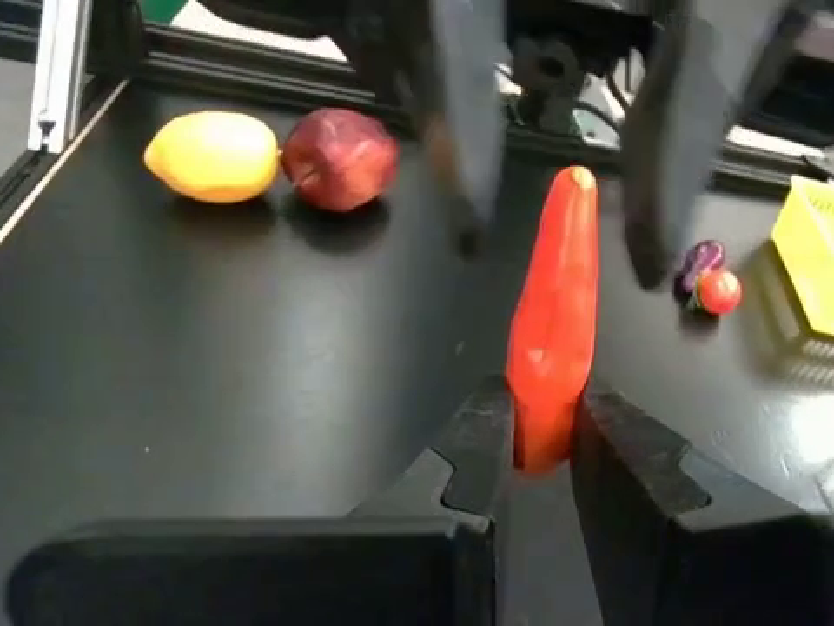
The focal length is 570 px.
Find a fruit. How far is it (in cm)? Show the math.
Position in the image: (209, 157)
Edges: (143, 157), (277, 157)
Size in pixels = 277 - 143 = 134 px
Physical size ≈ 7.8 cm
Depth = focal length · physical size / size in pixels = 570 · 7.8 / 134 = 33.2 cm
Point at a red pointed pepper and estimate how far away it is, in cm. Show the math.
Position in the image: (553, 338)
Edges: (537, 471), (571, 167)
Size in pixels = √((571 - 537)² + (471 - 167)²) = 306 px
Physical size ≈ 4.9 cm
Depth = focal length · physical size / size in pixels = 570 · 4.9 / 306 = 9.1 cm
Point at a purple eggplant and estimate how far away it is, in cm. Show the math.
Position in the image: (702, 259)
Edges: (676, 282), (721, 244)
Size in pixels = √((721 - 676)² + (282 - 244)²) = 59 px
Physical size ≈ 4.6 cm
Depth = focal length · physical size / size in pixels = 570 · 4.6 / 59 = 44.4 cm
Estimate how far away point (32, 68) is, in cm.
42.1
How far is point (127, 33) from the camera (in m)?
0.416
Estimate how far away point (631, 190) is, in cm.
10.5
